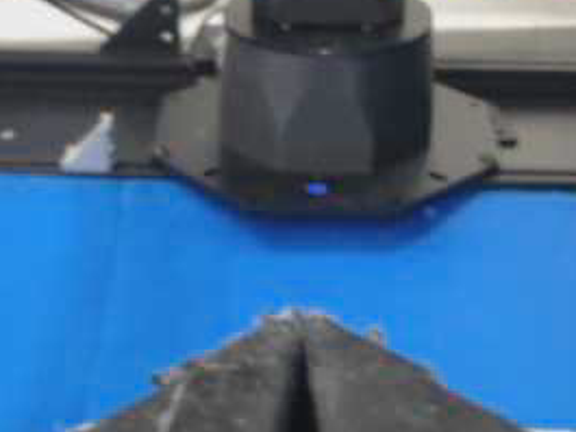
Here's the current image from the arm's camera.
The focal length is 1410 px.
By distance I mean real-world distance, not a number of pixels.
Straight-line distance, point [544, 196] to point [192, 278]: 22.2 centimetres.
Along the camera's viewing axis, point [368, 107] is 78.2 centimetres out.
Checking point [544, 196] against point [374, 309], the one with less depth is point [374, 309].
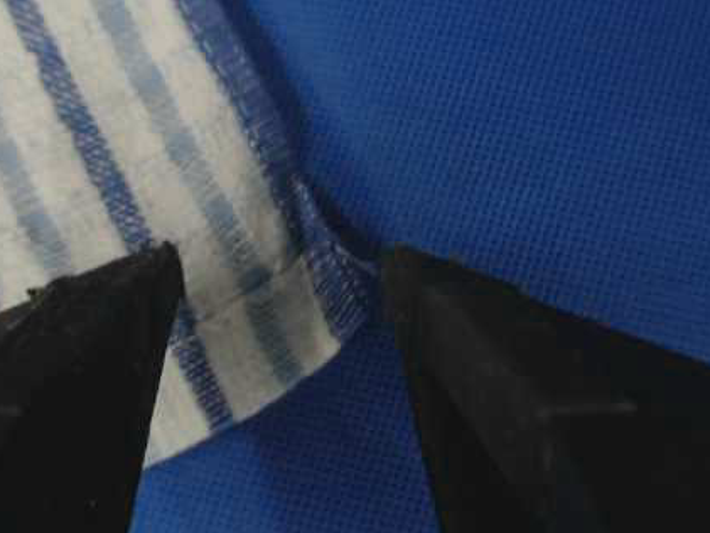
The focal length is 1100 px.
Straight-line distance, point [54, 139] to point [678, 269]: 10.8 centimetres.
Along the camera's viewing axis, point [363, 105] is 18.8 centimetres out.
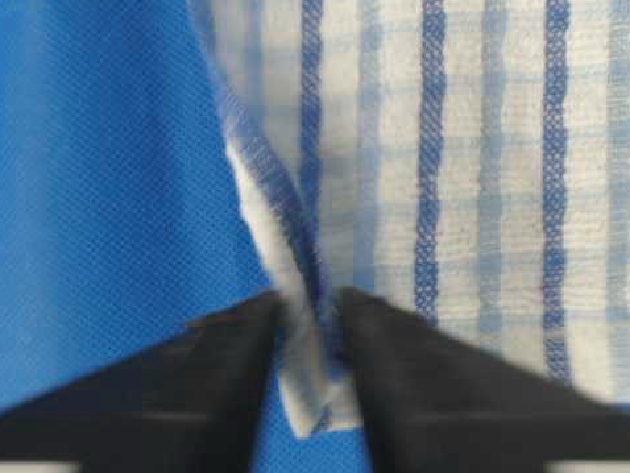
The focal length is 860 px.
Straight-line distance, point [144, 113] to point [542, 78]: 9.2 centimetres.
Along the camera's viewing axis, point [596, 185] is 19.5 centimetres out.
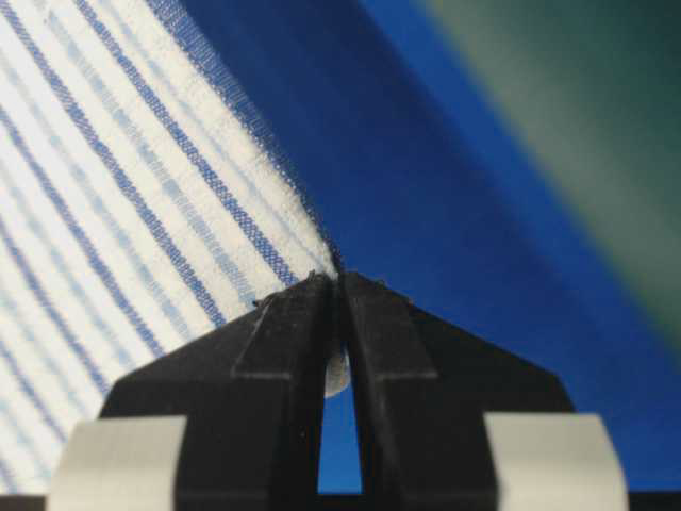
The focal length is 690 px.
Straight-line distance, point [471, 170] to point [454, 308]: 6.1 centimetres.
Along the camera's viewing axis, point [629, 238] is 29.0 centimetres out.
